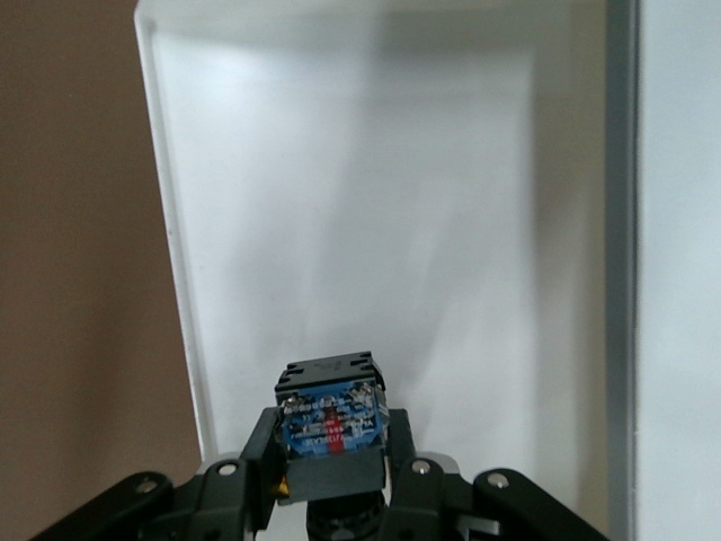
Prompt: Estimate the depth separation of the spot at pixel <34, 497> relative to the white drawer floor near <339, 203>. I need it in cm. Round it.
Response: ~22 centimeters.

Prompt: Estimate the depth separation of the spot at pixel <106, 251> relative to the spot at pixel <343, 82>. I need it in cm. Round it.
Response: ~20 centimeters.

Prompt: Estimate the depth separation of the spot at pixel <490, 324> relative to the spot at pixel <264, 505>. I need it in cm. Round it.
Response: ~8 centimeters.

Prompt: Find the depth of the spot at pixel <346, 250>. I need it in cm. Round it.
Response: ~19 centimeters.

Prompt: Where along the depth axis is the spot at pixel <539, 246>, counting from the camera, in cm? Round it.
Response: ~20 centimeters.

Prompt: What's the 3D distance the spot at pixel <346, 250> to the white drawer floor near <339, 203>, in cm? Round it.
Response: ~2 centimeters.

